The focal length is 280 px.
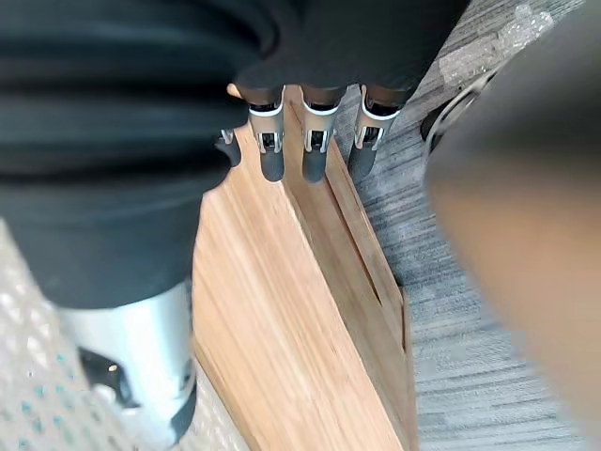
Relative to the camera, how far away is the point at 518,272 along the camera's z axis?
0.256 ft

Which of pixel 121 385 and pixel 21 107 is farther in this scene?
pixel 121 385

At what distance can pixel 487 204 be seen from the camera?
0.280 ft

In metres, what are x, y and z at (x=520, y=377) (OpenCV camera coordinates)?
(0.612, 0.378, 0.755)

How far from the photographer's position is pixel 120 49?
0.04 meters

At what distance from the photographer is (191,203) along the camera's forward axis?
5.8 cm

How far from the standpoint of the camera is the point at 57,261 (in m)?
0.05

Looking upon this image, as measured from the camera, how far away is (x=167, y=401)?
0.07m

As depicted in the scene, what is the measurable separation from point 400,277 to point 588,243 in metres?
0.70

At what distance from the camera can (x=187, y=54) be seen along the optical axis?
0.147 ft

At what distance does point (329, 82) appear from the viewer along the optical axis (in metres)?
0.08

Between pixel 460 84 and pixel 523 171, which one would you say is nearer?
pixel 523 171

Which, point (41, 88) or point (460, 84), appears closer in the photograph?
point (41, 88)

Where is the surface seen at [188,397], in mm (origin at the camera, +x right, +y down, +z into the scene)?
(-27, 42, 74)

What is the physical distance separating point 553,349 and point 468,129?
0.07 metres

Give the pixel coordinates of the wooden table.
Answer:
(281, 329)

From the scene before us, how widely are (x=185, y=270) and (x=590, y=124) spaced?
0.10 meters
